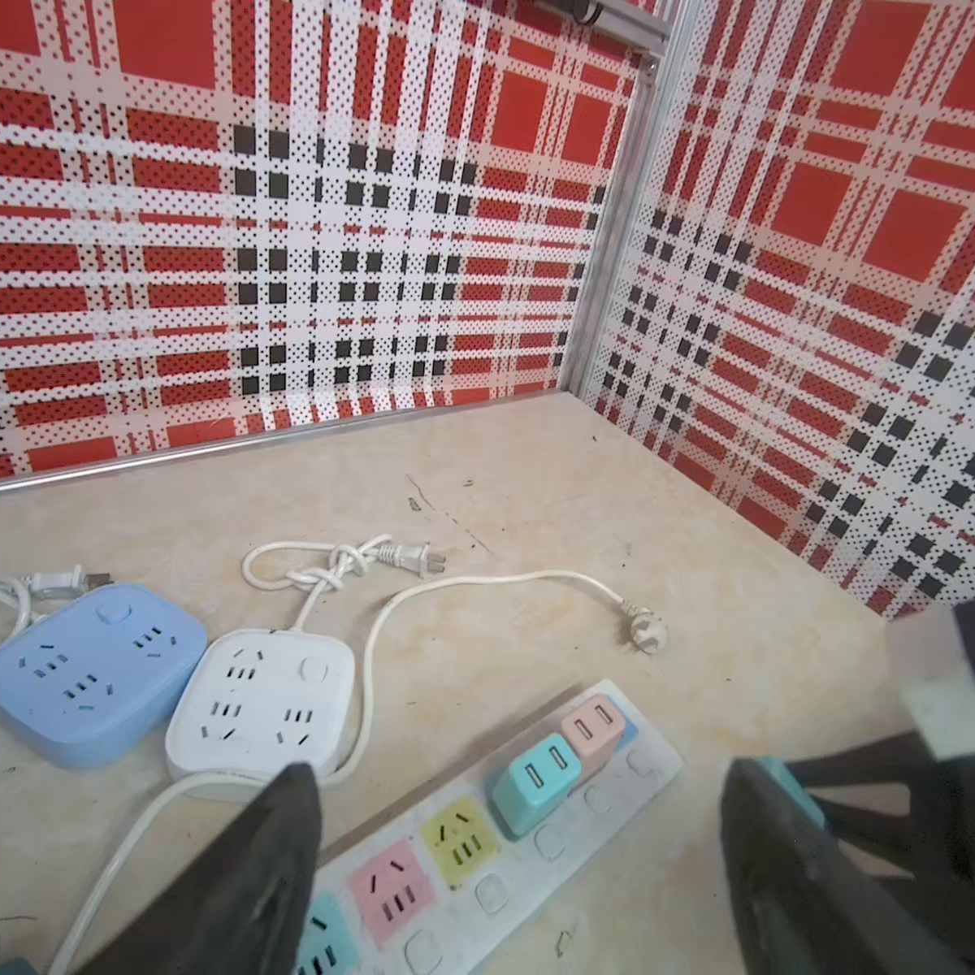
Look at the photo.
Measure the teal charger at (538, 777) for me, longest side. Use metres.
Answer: 0.052 m
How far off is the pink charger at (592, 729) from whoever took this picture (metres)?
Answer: 0.325 m
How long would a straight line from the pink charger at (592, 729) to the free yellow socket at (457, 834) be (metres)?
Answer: 0.094 m
